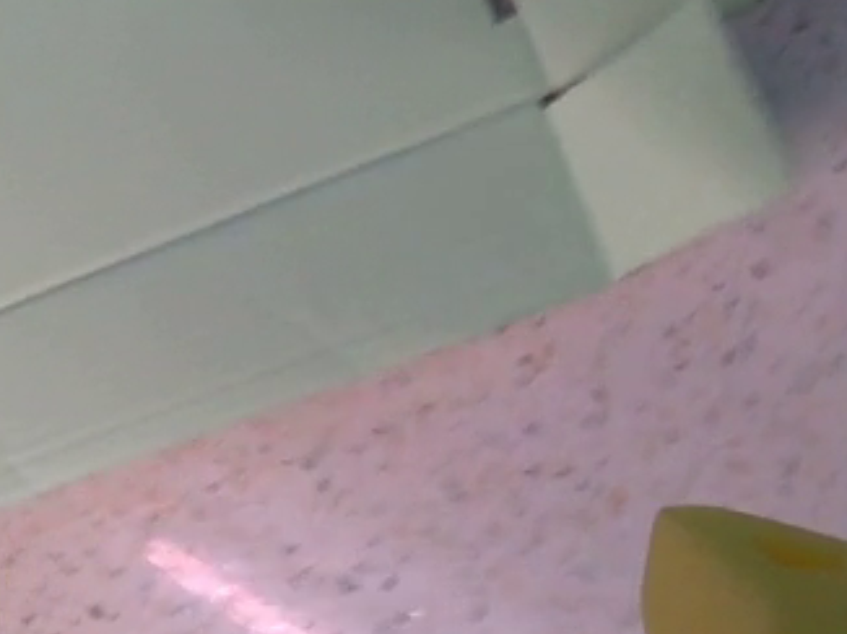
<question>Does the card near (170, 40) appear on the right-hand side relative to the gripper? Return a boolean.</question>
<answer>false</answer>
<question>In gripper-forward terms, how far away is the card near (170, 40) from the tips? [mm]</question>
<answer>137mm</answer>
